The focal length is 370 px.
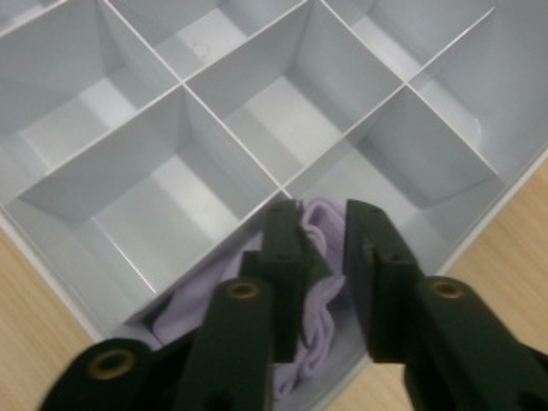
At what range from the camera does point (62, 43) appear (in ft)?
0.574

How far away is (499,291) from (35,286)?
0.813 feet

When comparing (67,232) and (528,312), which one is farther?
(528,312)

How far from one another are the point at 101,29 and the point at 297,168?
12.0cm

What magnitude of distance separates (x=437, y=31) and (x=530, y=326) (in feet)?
0.591

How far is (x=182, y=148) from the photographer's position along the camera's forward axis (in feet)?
0.671

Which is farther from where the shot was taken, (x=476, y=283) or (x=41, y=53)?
(x=476, y=283)

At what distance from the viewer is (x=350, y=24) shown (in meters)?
0.238

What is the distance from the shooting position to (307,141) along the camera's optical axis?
21.6 cm

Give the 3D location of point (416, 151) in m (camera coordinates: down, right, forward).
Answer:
(-0.029, 0.076, 0.195)

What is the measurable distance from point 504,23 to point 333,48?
0.296 feet

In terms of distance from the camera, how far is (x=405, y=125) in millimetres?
189

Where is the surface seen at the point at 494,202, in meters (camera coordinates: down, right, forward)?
(-0.001, 0.080, 0.133)

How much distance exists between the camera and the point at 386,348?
7.7 cm

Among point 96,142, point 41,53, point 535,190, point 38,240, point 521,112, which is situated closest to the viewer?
point 38,240

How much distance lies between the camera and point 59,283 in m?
0.112

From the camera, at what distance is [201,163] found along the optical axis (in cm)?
20.5

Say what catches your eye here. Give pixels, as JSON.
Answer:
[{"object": "lilac cloth", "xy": [314, 329]}]
